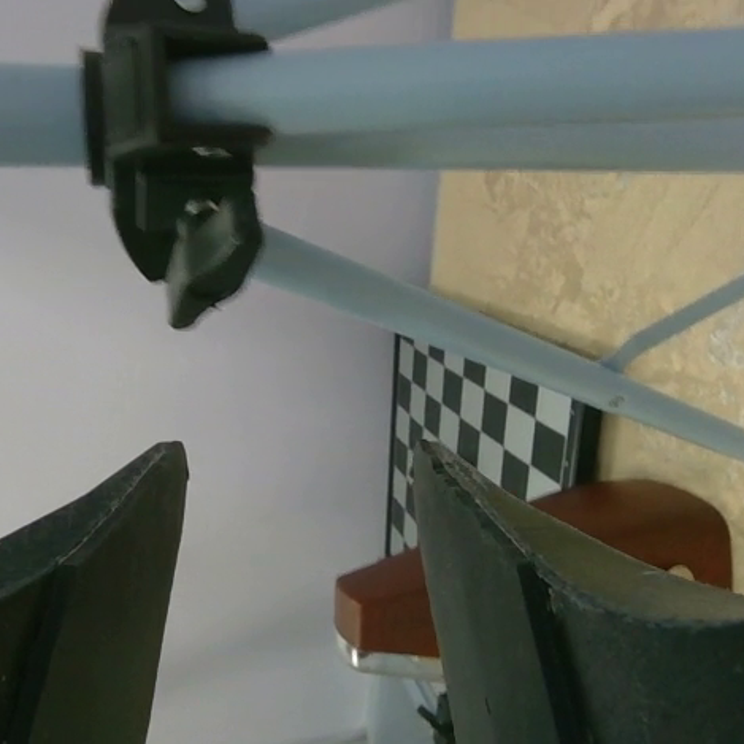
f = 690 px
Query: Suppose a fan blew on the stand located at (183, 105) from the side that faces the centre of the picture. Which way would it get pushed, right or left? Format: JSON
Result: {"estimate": "left"}
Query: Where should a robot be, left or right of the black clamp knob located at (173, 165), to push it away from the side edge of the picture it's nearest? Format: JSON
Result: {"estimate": "left"}
